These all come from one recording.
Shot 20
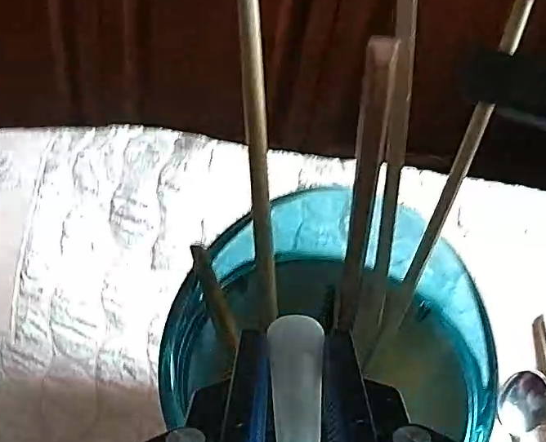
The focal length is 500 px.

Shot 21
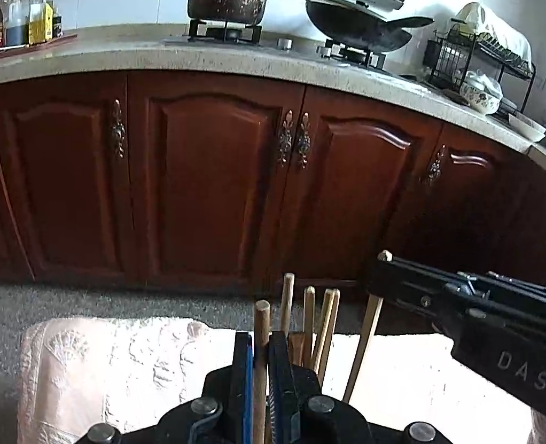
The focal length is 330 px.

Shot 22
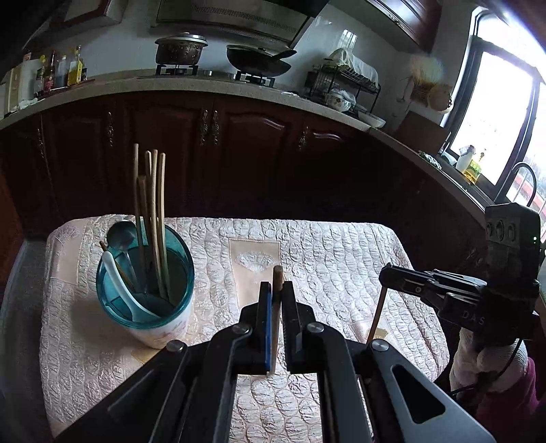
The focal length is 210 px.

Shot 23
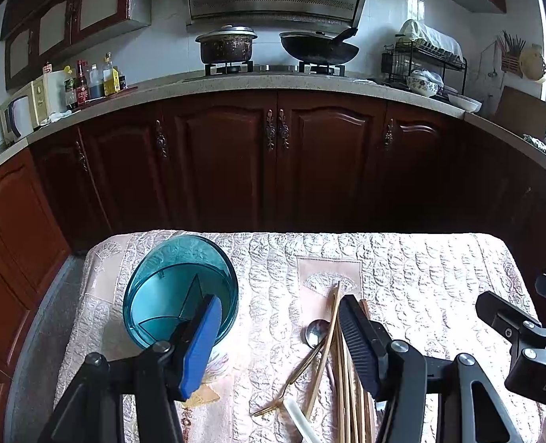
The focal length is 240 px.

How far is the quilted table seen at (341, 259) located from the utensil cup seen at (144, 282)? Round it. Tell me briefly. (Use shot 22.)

Roughly 39 cm.

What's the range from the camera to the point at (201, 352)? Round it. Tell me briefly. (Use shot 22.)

Depth: 7 cm.

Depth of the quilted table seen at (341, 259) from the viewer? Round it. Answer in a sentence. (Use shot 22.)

It's 46 cm away.

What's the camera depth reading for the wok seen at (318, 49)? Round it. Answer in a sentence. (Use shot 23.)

Its depth is about 76 cm.

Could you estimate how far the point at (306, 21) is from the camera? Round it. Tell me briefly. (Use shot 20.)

About 79 cm.

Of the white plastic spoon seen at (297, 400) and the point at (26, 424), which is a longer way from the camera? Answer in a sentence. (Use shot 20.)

The point at (26, 424) sits farther back.

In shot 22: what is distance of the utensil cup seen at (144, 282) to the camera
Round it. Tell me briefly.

About 23 cm.

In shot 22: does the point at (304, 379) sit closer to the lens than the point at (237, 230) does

yes

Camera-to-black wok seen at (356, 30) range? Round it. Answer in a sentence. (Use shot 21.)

It's about 78 cm away.

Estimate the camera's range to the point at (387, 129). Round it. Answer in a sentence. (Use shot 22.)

It's roughly 130 cm from the lens.

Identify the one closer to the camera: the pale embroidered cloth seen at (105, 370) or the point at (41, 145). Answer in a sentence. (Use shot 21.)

The pale embroidered cloth seen at (105, 370) is closer to the camera.

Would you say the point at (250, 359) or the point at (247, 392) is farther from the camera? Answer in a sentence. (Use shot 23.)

My answer is the point at (250, 359).

